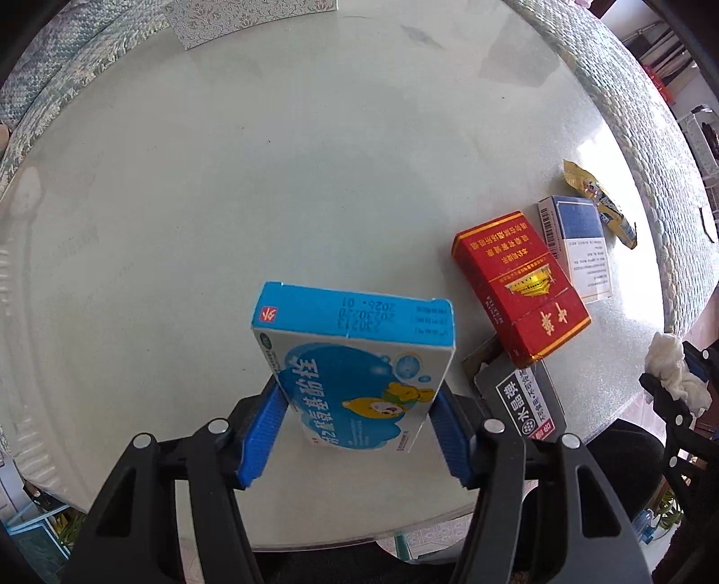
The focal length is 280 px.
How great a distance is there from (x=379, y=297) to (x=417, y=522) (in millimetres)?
213

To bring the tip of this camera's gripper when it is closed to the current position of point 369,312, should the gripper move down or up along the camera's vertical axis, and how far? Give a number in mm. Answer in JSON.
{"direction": "up", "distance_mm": 32}

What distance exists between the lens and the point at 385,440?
0.123m

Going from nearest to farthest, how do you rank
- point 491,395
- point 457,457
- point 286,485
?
point 457,457 → point 491,395 → point 286,485

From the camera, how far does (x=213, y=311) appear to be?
17.0 centimetres

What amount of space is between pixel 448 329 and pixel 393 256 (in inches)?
4.21

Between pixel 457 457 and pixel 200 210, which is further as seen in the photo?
pixel 200 210

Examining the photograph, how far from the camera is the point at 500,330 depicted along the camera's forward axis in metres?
0.141

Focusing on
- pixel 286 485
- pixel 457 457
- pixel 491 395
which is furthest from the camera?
pixel 286 485

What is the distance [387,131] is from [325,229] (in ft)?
0.295

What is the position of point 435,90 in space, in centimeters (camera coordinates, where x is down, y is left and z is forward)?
(-18.1, -6.7, 17.6)

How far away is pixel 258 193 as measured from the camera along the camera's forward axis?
172 millimetres

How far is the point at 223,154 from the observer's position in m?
0.171

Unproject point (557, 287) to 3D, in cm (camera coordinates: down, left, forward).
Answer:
(-0.9, -11.9, 13.1)

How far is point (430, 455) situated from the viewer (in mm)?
172

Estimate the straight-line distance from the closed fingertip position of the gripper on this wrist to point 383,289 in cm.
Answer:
6.3

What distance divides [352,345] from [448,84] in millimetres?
243

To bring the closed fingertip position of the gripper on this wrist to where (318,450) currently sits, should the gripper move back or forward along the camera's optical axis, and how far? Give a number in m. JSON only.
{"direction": "forward", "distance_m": 0.040}

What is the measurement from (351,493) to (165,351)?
0.175 metres

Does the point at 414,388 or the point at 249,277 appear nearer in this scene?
the point at 414,388

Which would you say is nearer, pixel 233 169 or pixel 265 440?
pixel 265 440

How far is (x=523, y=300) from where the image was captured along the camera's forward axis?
0.132m

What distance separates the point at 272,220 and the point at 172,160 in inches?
4.61

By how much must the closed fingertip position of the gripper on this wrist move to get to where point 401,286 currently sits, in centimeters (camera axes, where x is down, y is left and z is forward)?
(-4.5, -2.9, 4.2)

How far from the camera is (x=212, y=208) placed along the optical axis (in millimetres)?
171

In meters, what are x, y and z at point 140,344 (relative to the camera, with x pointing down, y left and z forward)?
(0.033, 0.170, 0.168)

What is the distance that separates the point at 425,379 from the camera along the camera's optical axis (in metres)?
0.081
